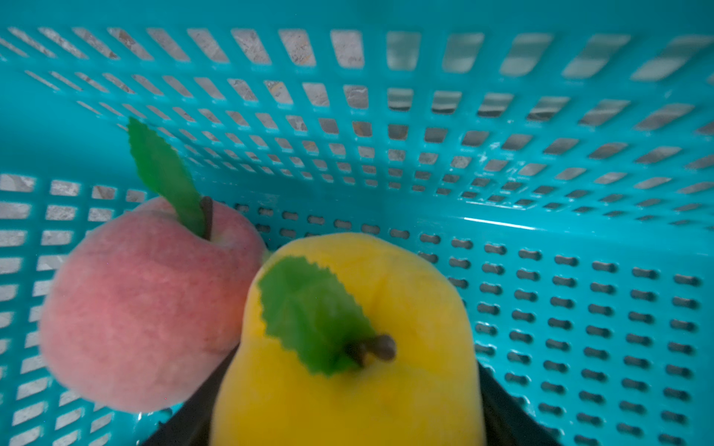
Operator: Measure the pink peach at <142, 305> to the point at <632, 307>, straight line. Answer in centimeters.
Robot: 18.5 cm
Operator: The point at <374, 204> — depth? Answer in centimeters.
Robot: 12.7 cm
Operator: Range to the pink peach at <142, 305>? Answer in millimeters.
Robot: 75 mm
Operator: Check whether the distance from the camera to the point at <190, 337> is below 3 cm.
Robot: No
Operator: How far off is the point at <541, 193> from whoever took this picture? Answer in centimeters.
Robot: 9.1 cm
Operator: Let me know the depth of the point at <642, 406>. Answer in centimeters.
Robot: 10.5 cm
